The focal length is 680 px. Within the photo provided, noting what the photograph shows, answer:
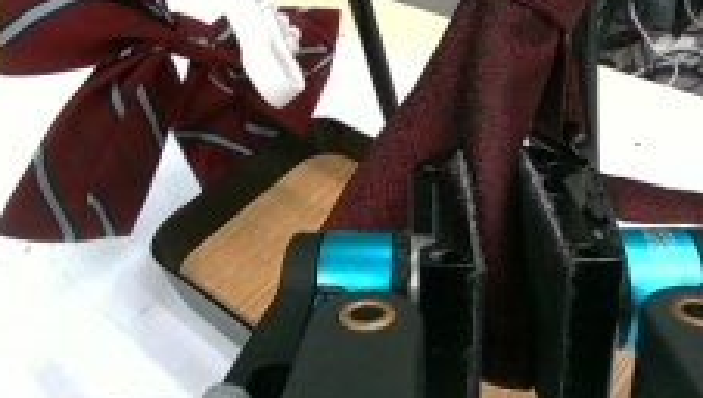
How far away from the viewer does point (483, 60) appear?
0.271 feet

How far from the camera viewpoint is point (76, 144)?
264mm

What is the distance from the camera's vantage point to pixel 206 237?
300mm

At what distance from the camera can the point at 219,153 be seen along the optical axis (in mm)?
326

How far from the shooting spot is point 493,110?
83mm

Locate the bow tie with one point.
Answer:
[125,97]

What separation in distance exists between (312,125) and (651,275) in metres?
0.251

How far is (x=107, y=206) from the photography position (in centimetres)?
28.6

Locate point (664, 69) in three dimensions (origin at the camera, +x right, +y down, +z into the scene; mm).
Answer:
(636, -263, 1310)

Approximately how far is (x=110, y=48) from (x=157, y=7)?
23mm

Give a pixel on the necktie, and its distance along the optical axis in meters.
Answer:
(514,57), 0.081 meters

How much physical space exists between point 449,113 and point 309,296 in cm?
3.0

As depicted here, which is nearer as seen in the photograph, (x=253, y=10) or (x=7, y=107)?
(x=253, y=10)

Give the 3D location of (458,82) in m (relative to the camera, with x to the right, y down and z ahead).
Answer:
(0.014, -0.015, 0.087)

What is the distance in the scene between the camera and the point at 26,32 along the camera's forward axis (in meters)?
0.237

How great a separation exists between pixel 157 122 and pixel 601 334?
24.2 centimetres

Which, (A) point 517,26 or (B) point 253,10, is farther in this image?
(B) point 253,10

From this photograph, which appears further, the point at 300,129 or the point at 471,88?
the point at 300,129

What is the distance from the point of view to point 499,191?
3.30 inches
